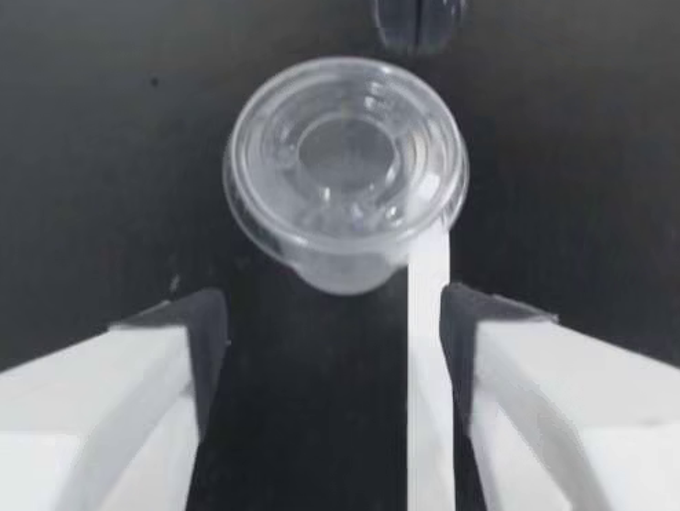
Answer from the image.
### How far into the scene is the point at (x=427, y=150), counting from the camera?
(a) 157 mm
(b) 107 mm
(a)

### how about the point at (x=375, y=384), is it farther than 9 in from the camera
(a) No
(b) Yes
(a)

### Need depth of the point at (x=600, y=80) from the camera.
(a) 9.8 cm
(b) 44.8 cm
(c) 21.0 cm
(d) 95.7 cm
(c)

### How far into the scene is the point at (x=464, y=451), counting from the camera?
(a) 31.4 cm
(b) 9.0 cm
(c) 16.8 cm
(c)

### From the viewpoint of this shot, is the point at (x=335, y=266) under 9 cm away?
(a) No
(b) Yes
(a)

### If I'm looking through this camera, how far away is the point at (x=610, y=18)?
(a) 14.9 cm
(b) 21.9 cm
(b)

